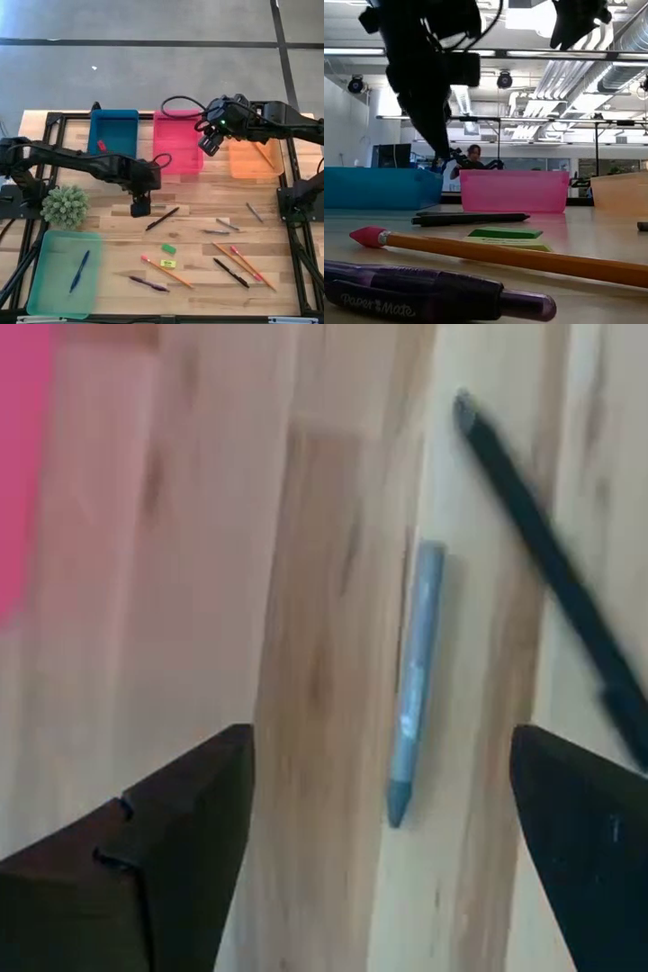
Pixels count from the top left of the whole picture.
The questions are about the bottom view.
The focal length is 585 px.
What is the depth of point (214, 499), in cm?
18.6
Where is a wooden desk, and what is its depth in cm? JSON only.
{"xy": [211, 595], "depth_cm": 18.5}
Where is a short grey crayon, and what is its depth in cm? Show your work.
Pixel: (416, 677)
Endpoints: (397, 827), (433, 542)
Apparent span = sqrt((433 - 397)^2 + (827 - 542)^2) = 287 px
Actual span: about 9.1 cm
Distance = focal length * actual span / apparent span = 585 * 9.1 / 287 = 18.5 cm
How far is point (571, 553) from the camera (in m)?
0.19
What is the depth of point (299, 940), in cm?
18.3
